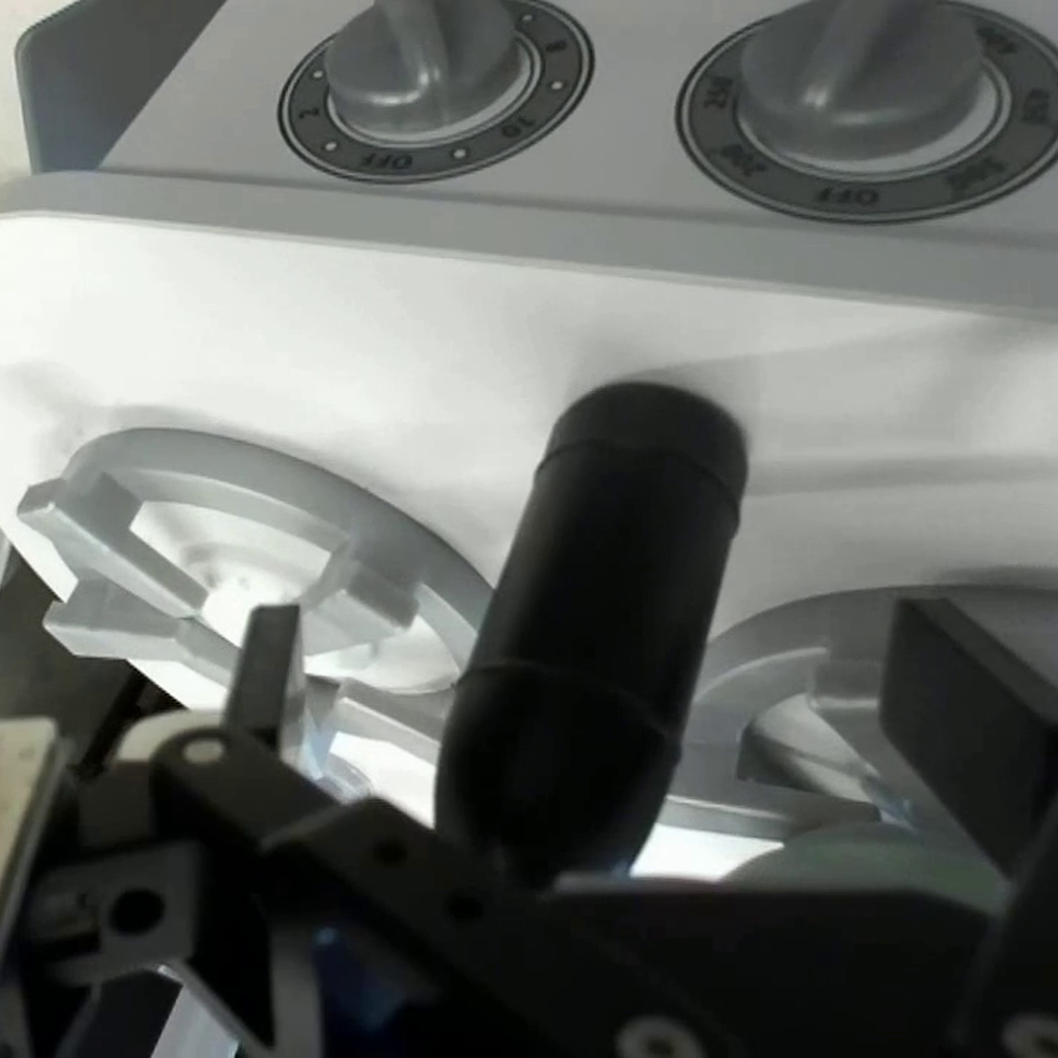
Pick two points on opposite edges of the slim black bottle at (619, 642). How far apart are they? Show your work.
Physical span ≈ 3.0 cm
Edge pixels: (492, 599), (698, 670)
Span in pixels = √((698 - 492)² + (670 - 599)²) = 218 px
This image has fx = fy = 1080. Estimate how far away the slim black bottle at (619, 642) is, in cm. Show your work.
Distance = focal length × physical span / span in pixels = 1080 × 3.0 / 218 = 14.9 cm
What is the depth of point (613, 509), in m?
0.155
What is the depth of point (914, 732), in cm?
15.3
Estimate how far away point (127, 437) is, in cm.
23.6
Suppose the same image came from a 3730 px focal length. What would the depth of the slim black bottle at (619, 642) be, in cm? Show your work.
Distance = focal length × physical span / span in pixels = 3730 × 3.0 / 218 = 51.3 cm
